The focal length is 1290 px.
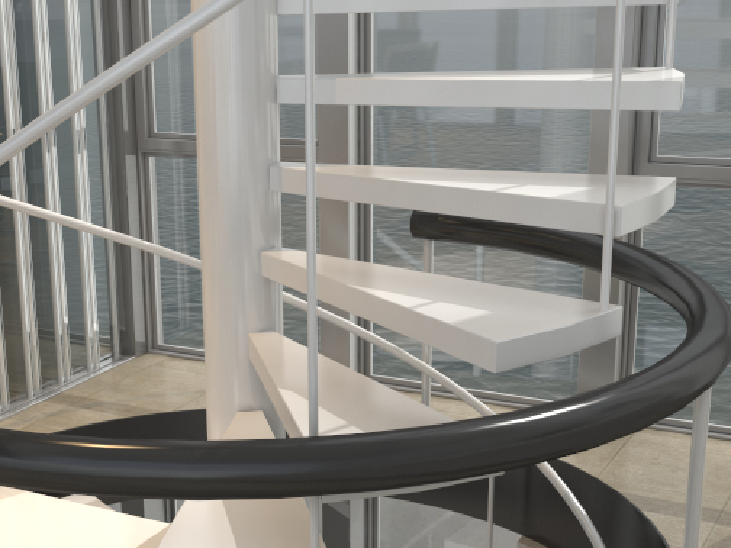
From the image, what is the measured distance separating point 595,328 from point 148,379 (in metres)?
2.50

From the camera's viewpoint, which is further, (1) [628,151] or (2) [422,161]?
(2) [422,161]

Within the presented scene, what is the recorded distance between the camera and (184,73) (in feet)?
15.3

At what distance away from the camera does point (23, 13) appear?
428cm

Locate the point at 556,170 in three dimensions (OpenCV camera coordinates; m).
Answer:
(0.59, -0.32, 4.18)

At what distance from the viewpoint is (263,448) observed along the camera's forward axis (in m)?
2.09

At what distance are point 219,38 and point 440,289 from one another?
785 mm

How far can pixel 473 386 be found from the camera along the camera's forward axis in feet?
14.6

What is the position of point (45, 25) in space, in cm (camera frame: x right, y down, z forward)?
(-108, -84, 431)

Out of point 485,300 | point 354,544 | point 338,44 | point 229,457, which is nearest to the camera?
point 229,457

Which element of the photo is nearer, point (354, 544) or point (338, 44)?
point (338, 44)

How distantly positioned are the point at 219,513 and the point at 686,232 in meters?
2.05

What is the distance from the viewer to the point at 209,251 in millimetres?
3079

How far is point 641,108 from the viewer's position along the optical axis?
2.77m

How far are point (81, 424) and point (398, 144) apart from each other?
141 centimetres

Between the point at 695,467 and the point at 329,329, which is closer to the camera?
the point at 695,467

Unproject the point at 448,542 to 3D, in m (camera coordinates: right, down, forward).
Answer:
(0.30, 0.98, 4.71)

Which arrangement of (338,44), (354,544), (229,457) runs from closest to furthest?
1. (229,457)
2. (338,44)
3. (354,544)

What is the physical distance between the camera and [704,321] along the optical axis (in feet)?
9.30

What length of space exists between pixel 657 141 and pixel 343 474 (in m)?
2.25

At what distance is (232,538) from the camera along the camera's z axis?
2435 millimetres

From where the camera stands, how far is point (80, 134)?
14.9 ft

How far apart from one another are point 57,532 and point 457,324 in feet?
4.88
